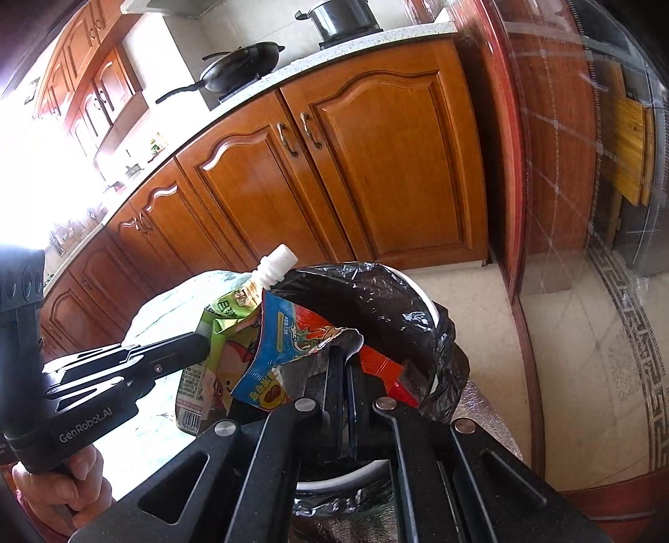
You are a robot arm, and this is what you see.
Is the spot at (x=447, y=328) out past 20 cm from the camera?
no
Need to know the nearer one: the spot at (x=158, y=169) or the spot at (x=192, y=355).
the spot at (x=192, y=355)
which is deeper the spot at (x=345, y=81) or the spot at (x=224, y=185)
the spot at (x=224, y=185)
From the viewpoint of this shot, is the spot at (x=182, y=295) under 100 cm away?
yes
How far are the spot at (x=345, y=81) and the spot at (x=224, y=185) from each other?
around 50.1 cm
